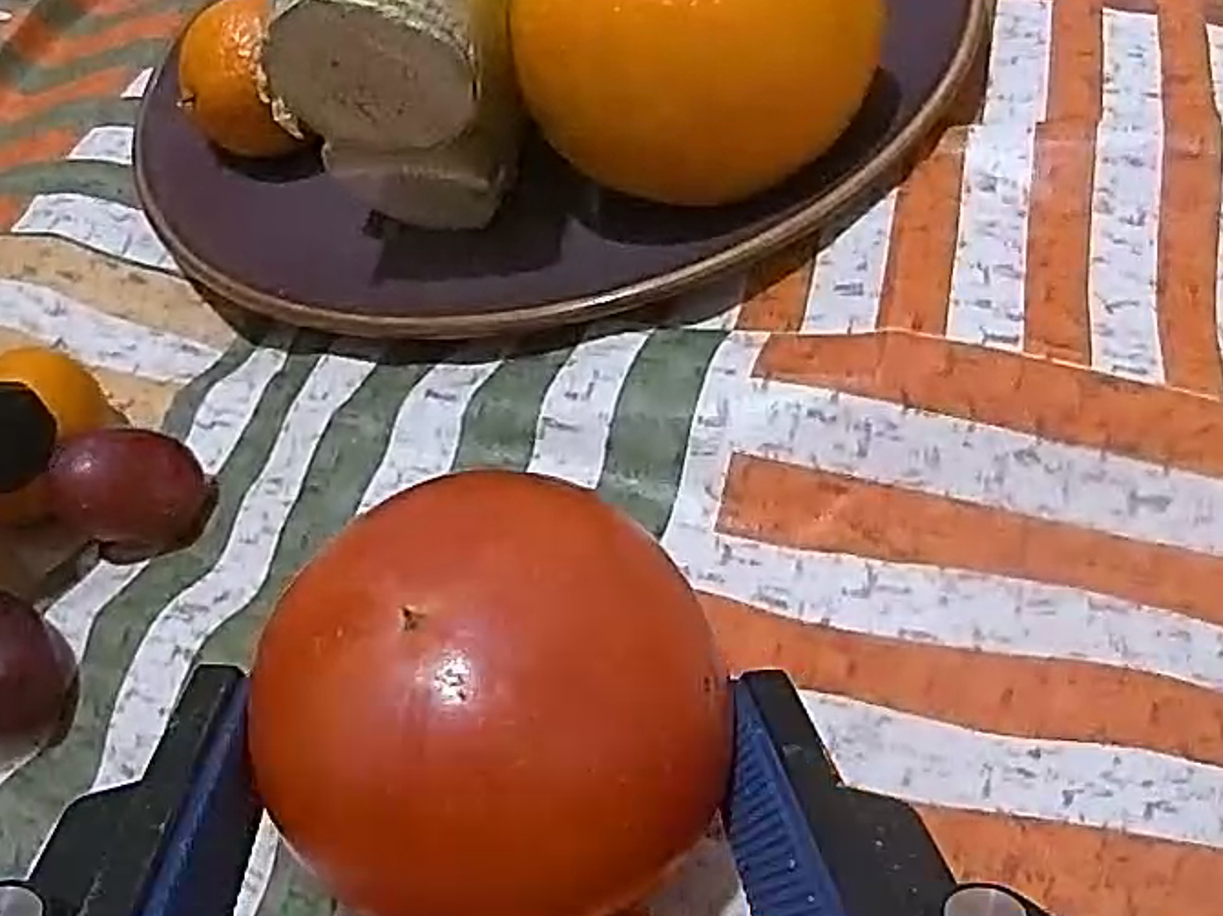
Does the big red tomato seen at x=490, y=696 surpass 2 cm in width?

yep

From this vantage point, how far off is the small dark red fruit seen at x=13, y=679?

16.3 cm

Who is nearer to the camera, the big red tomato seen at x=490, y=696 or the dark plate?

the big red tomato

